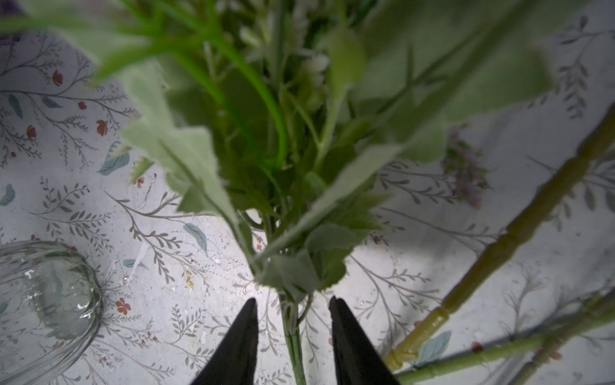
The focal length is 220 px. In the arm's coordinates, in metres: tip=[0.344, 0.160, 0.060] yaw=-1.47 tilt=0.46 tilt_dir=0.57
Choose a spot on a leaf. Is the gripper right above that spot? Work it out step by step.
Leaf: at (112, 163)
Spot straight below the gripper: (309, 265)
Gap right in the picture ≈ -0.156 m
Gap up in the picture ≈ 0.063 m
Picture right, in the arm's axes = (cos(yaw), sin(yaw)) = (cos(-1.47), sin(-1.47)) = (0.101, -0.995)
Picture up, in the arm's axes = (-sin(yaw), cos(yaw)) = (0.995, 0.101)
Move = gap right * picture right + gap up * picture up = -0.156 * (0.101, -0.995) + 0.063 * (0.995, 0.101) = (0.047, 0.162) m
Target = tip + move = (0.344, 0.160) + (0.047, 0.162) = (0.391, 0.322) m
Length of the move = sqrt(0.047^2 + 0.162^2) = 0.169 m
Lined up (within 0.02 m)? 0.169 >= 0.02, so no
